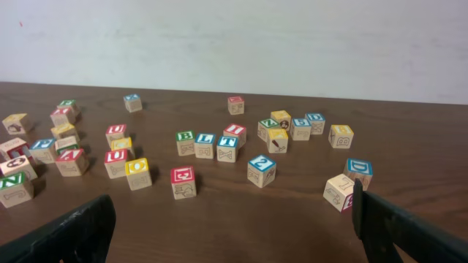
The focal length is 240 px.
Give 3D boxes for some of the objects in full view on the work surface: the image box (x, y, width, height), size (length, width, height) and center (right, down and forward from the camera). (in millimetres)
1. wooden alphabet block: [171, 166, 26, 33]; [30, 27, 32]; [-67, 71, 321] mm
2. wooden alphabet block: [247, 155, 29, 33]; [30, 29, 32]; [39, 59, 339] mm

